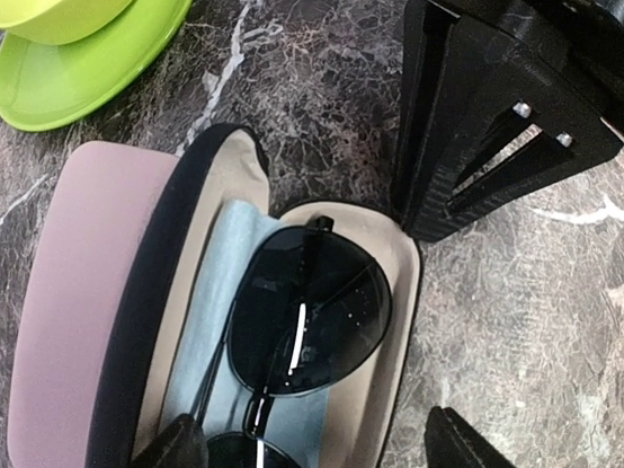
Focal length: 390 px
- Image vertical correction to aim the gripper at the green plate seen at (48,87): up
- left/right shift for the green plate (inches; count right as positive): -6.2
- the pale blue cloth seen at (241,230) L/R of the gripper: left
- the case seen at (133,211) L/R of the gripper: left
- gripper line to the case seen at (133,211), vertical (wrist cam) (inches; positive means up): 1.5
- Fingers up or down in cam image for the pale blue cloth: up
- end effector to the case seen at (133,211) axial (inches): 2.4
